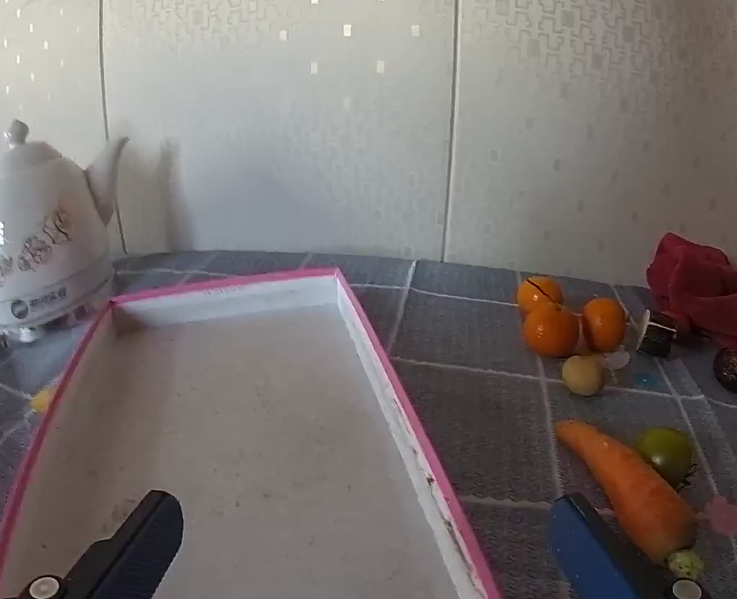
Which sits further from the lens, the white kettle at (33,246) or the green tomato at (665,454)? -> the white kettle
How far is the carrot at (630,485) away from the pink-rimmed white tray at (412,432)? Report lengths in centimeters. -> 10.7 cm
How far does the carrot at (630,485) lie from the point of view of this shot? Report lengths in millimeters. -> 161 mm
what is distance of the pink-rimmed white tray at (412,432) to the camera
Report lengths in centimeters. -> 18.8 cm
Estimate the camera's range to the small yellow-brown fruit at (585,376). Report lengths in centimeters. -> 24.5 cm
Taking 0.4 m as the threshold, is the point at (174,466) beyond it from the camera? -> no
